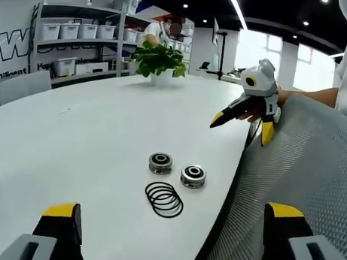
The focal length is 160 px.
Query: Depth of the point at 223,123 minus depth of the wheels @ 161,162?
a. 22.6cm
b. 6.5cm
c. 42.2cm
d. 12.1cm
Result: d. 12.1cm
Query: Which of the point at 119,154 and the point at 176,195 is the camera farther from?
a. the point at 176,195
b. the point at 119,154
Result: b. the point at 119,154
Query: The point at 281,62 is less than 810cm from camera, true?
a. No
b. Yes
Result: b. Yes
Query: Is the point at 71,56 nearer to the point the photo was taken from than the point at 194,218?
a. No
b. Yes
Result: a. No
Query: Taking depth into account, what's the distance between the wheels @ 161,162 and the point at 194,218?
a. 6.8cm
b. 4.1cm
c. 11.4cm
Result: c. 11.4cm
Query: How far do you reckon the point at 71,56 is from the point at 176,195?
a. 540.9cm
b. 1925.7cm
c. 286.7cm
d. 1020.6cm
Result: c. 286.7cm
Query: Any idea how far the point at 143,191 is from the point at 223,123?
a. 95.2cm
b. 49.9cm
c. 26.2cm
Result: c. 26.2cm
Query: what is distance of the point at 143,191 to the camera
a. 22.8cm
b. 40.4cm
Result: a. 22.8cm
